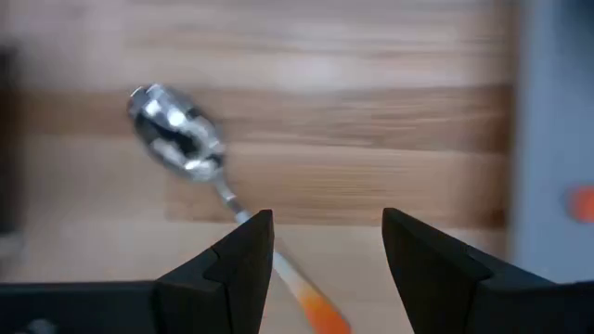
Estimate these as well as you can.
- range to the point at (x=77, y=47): 15.9 cm
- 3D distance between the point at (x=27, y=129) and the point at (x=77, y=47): 5.2 cm
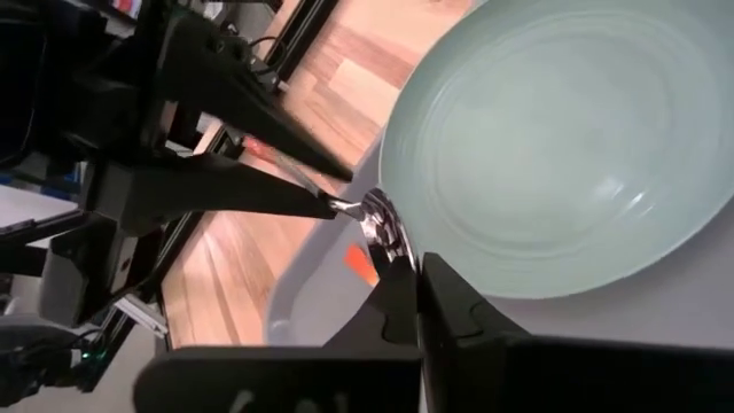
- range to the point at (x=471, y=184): 30.3 cm
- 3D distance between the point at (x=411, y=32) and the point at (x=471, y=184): 21.2 cm
